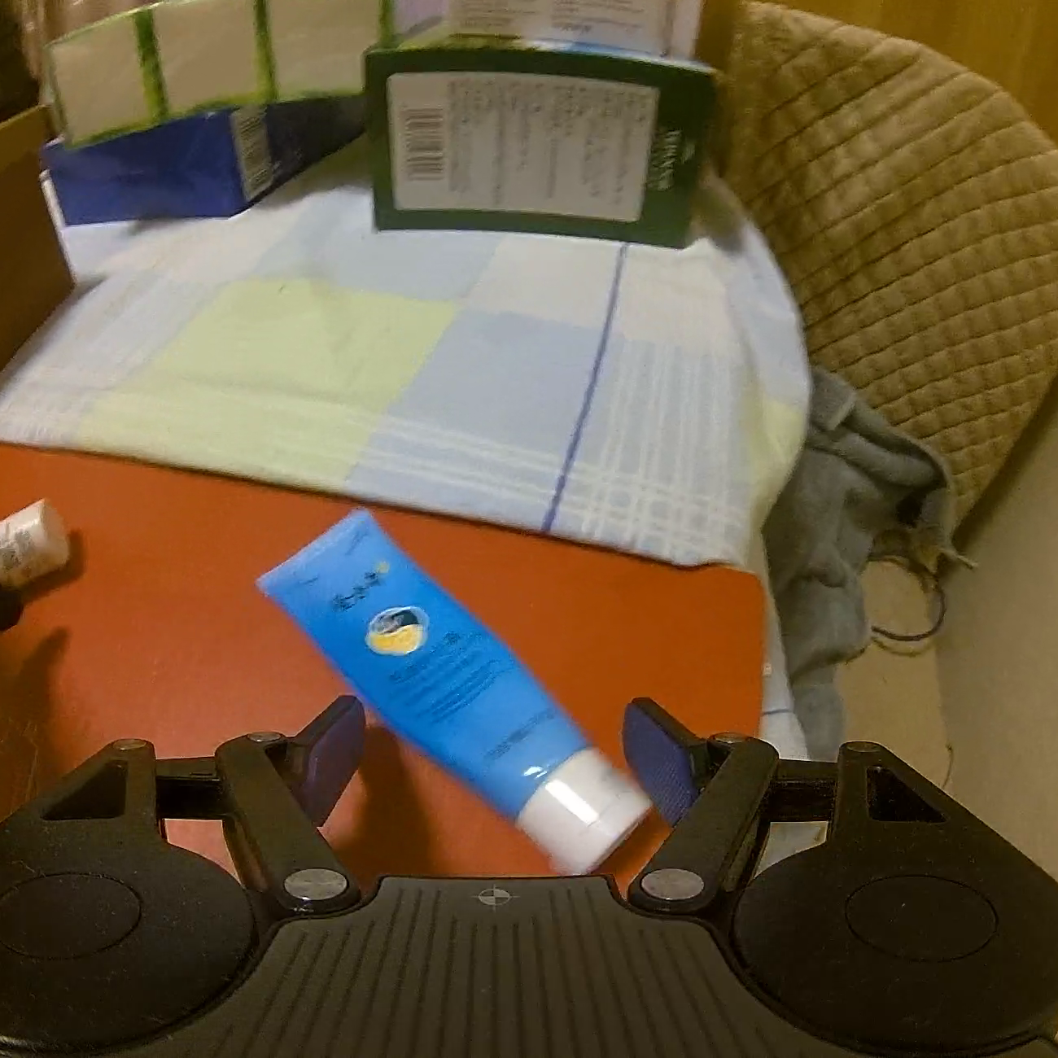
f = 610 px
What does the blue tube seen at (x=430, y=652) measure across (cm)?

about 4.1 centimetres

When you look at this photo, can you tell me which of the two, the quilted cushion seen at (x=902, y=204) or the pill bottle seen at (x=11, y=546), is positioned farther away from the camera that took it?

the quilted cushion

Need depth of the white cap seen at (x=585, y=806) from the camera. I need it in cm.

about 13.4 centimetres

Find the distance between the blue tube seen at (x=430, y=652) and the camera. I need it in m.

about 0.178 metres

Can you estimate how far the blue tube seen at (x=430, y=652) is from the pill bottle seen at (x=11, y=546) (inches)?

about 6.6 inches

